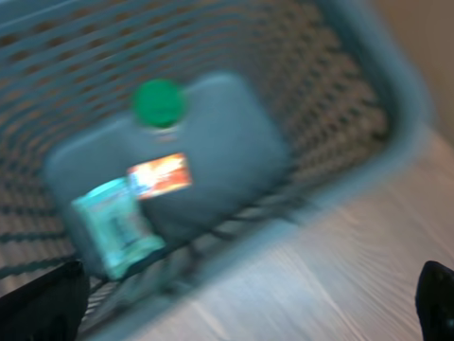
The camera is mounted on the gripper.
A grasp on the green lid at (158, 99) requires a jaw opening of about 2.8 inches.
The scene depth at the green lid at (158, 99) is 16.5 inches.
